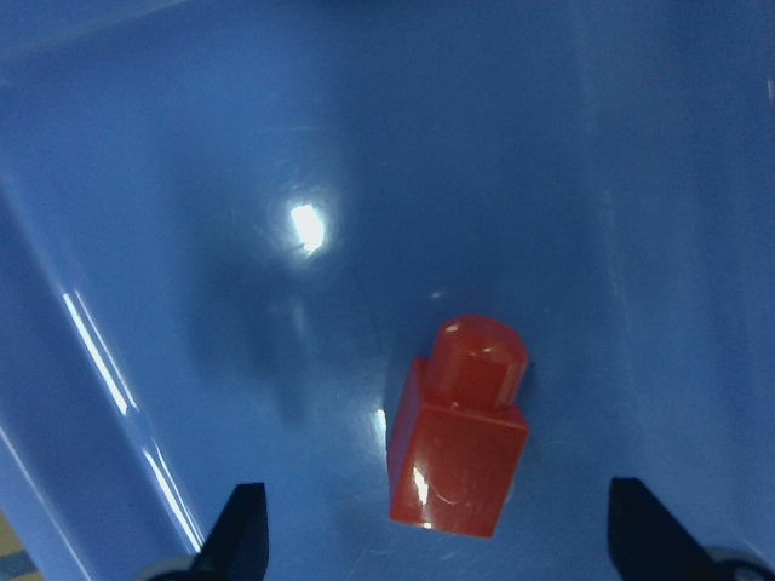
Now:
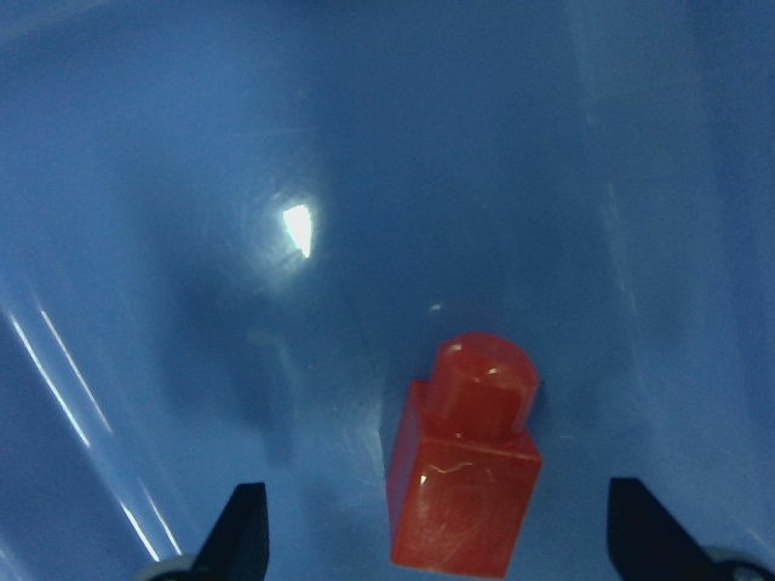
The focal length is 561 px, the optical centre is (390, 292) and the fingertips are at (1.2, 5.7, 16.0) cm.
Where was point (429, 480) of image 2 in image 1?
[427, 444]
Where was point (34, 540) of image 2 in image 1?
[76, 500]
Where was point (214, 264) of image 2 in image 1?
[241, 244]
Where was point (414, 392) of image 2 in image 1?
[415, 367]
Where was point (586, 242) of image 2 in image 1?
[578, 239]
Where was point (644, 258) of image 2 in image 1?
[631, 256]
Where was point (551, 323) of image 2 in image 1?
[542, 311]
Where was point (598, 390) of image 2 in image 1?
[584, 374]
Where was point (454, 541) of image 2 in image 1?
[447, 501]
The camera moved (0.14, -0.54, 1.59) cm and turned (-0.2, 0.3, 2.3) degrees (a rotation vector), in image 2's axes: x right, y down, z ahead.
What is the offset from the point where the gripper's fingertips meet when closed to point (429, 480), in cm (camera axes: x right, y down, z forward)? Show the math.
In image 1: (427, 444)
Lens distortion: small
Without the rotation = (427, 444) rotated by (0.2, -0.3, -2.3) degrees = (430, 440)
Parallax in y = 440 - 480 = -40 px
Pixels from centre = 440 - 292 = 148 px
Depth = (focal length · move down - pixels from centre · move ahead) / parallax = (561 · (-0.54) - 148 · 1.59) / (-40) = (-302.94 - 235.32) / (-40) = -538.26 / (-40) = 13.5 cm
Right of the camera = (x - centre x) · depth / focal length = (429 - 390) · 13.5 / 561 = 0.9 cm
Down from the camera = (y - centre y) · depth / focal length = (480 - 292) · 13.5 / 561 = 4.5 cm
From the fingertips = (right, down, depth) - fingertips = (0.9, 4.5, 13.5) - (1.2, 5.7, 16.0) = (-0.3, -1.2, -2.5) cm
Between the fingers? maybe
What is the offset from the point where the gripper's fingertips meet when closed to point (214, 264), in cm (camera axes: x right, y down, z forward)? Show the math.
In image 1: (241, 244)
Lens distortion: small
Without the rotation = (241, 244) rotated by (0.2, -0.3, -2.3) degrees = (236, 248)
Parallax in x = 236 - 214 = 22 px
Pixels from centre = 236 - 390 = -154 px
Depth = (focal length · move right - pixels from centre · move ahead) / parallax = (561 · 0.14 - (-154) · 1.59) / 22 = (78.54 - (-244.86)) / 22 = 323.4 / 22 = 14.7 cm
Right of the camera = (x - centre x) · depth / focal length = (214 - 390) · 14.7 / 561 = -4.6 cm
Down from the camera = (y - centre y) · depth / focal length = (264 - 292) · 14.7 / 561 = -0.7 cm
From the fingertips = (right, down, depth) - fingertips = (-4.6, -0.7, 14.7) - (1.2, 5.7, 16.0) = (-5.8, -6.4, -1.3) cm
Between the fingers? no
